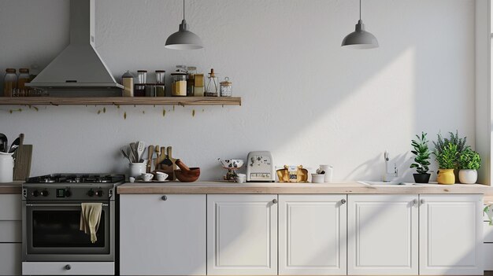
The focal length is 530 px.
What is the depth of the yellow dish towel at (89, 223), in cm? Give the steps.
Opposite edges: (94, 202), (91, 243)
Real size ~ 33.2 cm
Size in pixels = sqrt((94 - 91)**2 + (243 - 202)**2) = 41 px
Depth = focal length * real size / size in pixels = 530 * 33.2 / 41 = 429.2 cm
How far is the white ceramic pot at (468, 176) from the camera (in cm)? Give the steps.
Opposite edges: (458, 176), (477, 176)
Real size ~ 17.2 cm
Size in pixels = 477 - 458 = 19 px
Depth = focal length * real size / size in pixels = 530 * 17.2 / 19 = 479.8 cm
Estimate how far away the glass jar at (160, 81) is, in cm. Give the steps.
Opposite edges: (160, 70), (160, 96)
Real size ~ 24.5 cm
Size in pixels = 96 - 70 = 26 px
Depth = focal length * real size / size in pixels = 530 * 24.5 / 26 = 499.4 cm
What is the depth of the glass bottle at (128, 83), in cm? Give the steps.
Opposite edges: (127, 70), (127, 96)
Real size ~ 23.8 cm
Size in pixels = 96 - 70 = 26 px
Depth = focal length * real size / size in pixels = 530 * 23.8 / 26 = 485.2 cm
